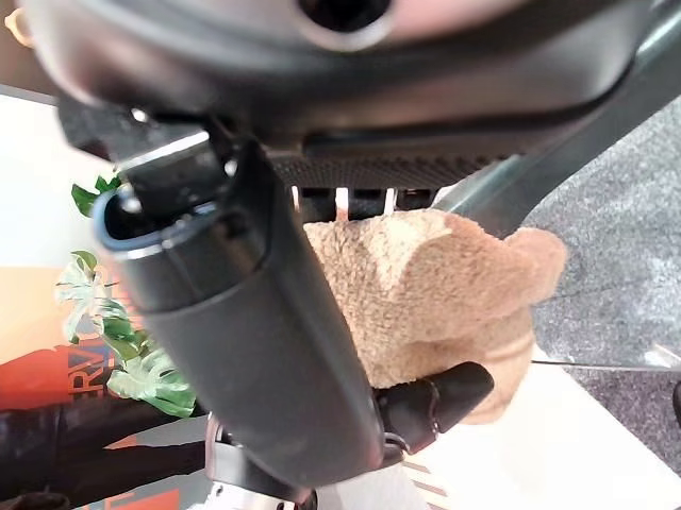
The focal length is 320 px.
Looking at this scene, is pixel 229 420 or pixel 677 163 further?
pixel 677 163

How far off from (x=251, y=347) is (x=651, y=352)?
63.0cm

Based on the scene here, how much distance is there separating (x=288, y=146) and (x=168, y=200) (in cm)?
2.4

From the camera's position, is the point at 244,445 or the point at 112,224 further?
the point at 244,445

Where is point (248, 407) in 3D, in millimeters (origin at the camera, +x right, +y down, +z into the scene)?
(-23, 37, 82)

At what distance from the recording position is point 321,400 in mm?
87

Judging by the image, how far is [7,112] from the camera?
0.84 meters

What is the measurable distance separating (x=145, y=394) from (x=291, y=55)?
2.892 ft

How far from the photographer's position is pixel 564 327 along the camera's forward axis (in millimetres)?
556

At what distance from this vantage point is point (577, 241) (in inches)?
21.42

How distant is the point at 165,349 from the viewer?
2.81 inches

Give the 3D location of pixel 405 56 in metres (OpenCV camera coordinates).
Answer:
(0.009, -0.028, 0.044)

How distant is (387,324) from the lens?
125mm

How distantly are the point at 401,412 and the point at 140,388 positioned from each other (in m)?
0.80

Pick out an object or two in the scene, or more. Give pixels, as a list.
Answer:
- cloth [426, 287]

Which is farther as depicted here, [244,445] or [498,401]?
[498,401]

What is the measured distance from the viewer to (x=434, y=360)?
0.15 meters

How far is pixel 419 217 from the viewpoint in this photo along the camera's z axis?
10.6 centimetres
